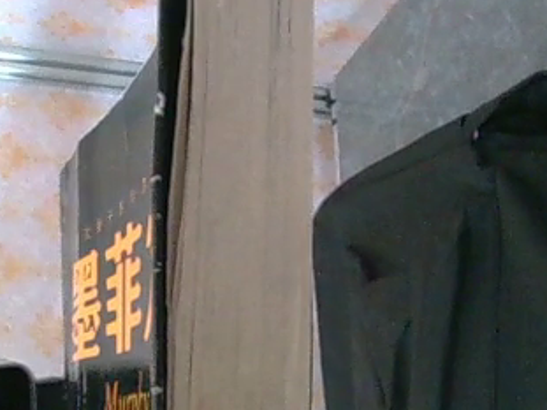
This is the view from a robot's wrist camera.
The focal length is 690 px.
| which nearer the dark bag seen at x=516, y=351 vs the point at x=13, y=335 | The dark bag seen at x=516, y=351 |
| which nearer the pale page block seen at x=234, y=282 vs the point at x=85, y=51 | The pale page block seen at x=234, y=282 |
| which nearer the point at x=507, y=342 vs the point at x=43, y=294 | The point at x=507, y=342 |
